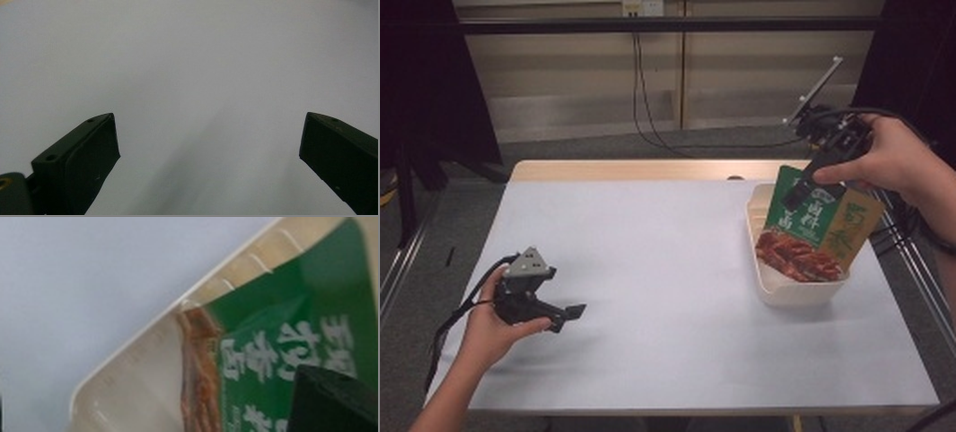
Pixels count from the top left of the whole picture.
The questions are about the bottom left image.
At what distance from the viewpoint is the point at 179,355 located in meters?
0.331

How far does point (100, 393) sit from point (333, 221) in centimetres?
20.5

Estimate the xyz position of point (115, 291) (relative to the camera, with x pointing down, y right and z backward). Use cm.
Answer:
(-2.7, -6.0, -33.2)

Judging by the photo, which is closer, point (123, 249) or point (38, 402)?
point (38, 402)

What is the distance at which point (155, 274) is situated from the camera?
13.35 inches

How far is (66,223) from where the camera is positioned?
0.331 metres

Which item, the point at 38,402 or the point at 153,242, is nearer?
the point at 38,402

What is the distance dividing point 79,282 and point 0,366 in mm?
96

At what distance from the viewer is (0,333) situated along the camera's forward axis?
0.316 meters

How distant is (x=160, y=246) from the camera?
34.2cm

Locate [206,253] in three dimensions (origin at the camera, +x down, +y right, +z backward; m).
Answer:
(-0.057, 0.012, -0.348)

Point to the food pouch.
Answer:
[282,374]

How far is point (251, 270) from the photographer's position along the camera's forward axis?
1.019 feet

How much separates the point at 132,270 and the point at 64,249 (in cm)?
5.8

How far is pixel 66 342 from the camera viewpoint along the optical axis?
323mm

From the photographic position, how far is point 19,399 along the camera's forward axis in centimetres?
31.4

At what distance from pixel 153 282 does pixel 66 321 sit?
0.078 meters
